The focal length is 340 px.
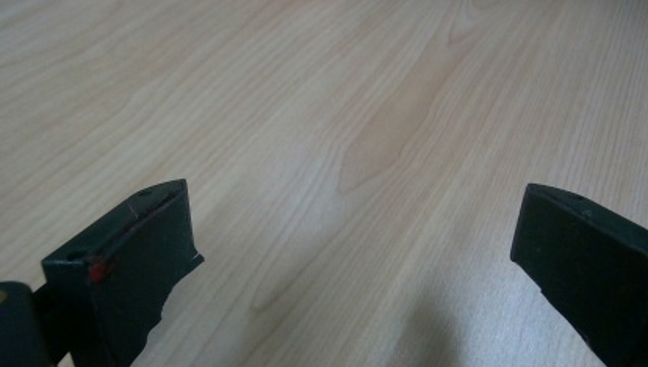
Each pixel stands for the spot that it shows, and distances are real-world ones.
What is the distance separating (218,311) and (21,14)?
10.67 inches

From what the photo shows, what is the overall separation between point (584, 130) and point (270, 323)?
16.7 centimetres

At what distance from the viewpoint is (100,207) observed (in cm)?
14.3

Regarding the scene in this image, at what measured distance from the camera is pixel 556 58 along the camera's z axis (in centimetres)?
19.4

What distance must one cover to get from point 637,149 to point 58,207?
0.259 meters

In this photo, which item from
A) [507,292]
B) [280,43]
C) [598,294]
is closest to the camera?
[598,294]

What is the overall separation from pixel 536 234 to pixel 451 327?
46 millimetres

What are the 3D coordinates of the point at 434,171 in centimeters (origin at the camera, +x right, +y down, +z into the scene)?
(4.9, -0.5, 15.0)

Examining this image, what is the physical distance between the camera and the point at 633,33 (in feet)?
0.676

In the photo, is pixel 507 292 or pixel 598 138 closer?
pixel 507 292

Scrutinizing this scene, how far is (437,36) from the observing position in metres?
0.208

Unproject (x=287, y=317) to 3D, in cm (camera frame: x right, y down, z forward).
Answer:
(-1.3, 4.6, 11.5)

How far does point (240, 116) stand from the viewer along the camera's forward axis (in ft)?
0.566

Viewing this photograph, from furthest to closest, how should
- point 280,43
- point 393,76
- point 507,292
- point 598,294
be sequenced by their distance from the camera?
point 280,43 → point 393,76 → point 507,292 → point 598,294

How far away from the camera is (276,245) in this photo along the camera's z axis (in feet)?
0.429

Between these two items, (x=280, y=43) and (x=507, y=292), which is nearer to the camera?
(x=507, y=292)

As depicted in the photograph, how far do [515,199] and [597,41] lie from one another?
139 millimetres

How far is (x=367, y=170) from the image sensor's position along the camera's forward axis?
151 mm

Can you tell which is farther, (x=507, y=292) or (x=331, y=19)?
(x=331, y=19)

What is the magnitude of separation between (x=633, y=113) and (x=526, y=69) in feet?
0.175

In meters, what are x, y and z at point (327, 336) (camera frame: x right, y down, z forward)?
(0.001, 0.050, 0.112)

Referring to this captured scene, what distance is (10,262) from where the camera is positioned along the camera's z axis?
0.130 metres

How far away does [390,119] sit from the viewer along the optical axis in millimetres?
169
